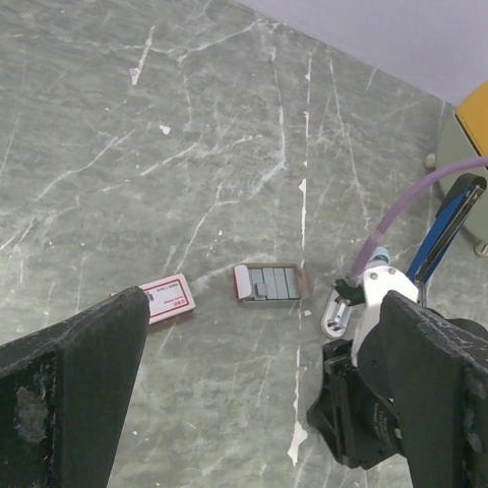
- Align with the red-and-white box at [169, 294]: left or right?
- Measured against the claw, the red-and-white box lies left.
